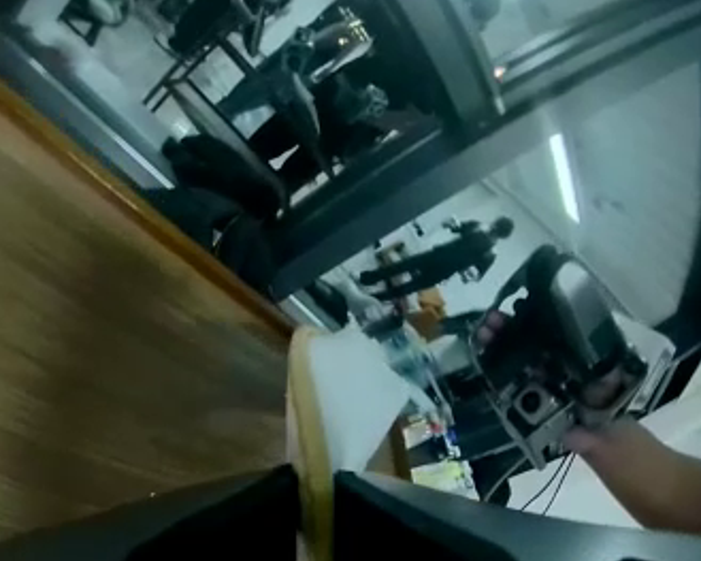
Q: Which is the more faraway one, the spot at pixel (x=56, y=425) or the spot at pixel (x=139, y=278)?
A. the spot at pixel (x=56, y=425)
B. the spot at pixel (x=139, y=278)
A: B.
Q: Which is the more faraway one, the spot at pixel (x=75, y=335) or the spot at pixel (x=520, y=286)?
A. the spot at pixel (x=75, y=335)
B. the spot at pixel (x=520, y=286)
A: B.
Q: Which is the more faraway one, the spot at pixel (x=214, y=109) or the spot at pixel (x=52, y=60)?
A. the spot at pixel (x=214, y=109)
B. the spot at pixel (x=52, y=60)
A: A.
Q: Depth estimate for the spot at pixel (x=548, y=73), please.
A. 26 cm
B. 6 cm
C. 54 cm
D. 13 cm
A: C.
Q: Please determine how far apart the spot at pixel (x=56, y=425) and the spot at pixel (x=75, y=335) are.
A. 9 cm
B. 5 cm
A: B.
Q: Estimate the real-world distance between the spot at pixel (x=548, y=73) and the spot at pixel (x=520, y=286).
A. 41 cm
B. 58 cm
A: B.
